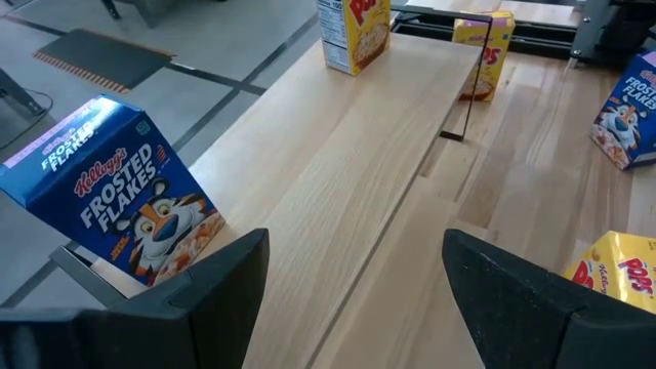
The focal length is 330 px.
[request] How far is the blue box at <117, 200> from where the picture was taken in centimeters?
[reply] 18.7 cm
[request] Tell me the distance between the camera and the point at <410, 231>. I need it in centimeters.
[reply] 41.0 cm
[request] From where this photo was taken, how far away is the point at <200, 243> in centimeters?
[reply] 25.4 cm
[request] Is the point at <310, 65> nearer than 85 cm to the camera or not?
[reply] yes
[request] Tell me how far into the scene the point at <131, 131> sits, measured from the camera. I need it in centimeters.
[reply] 18.1 cm
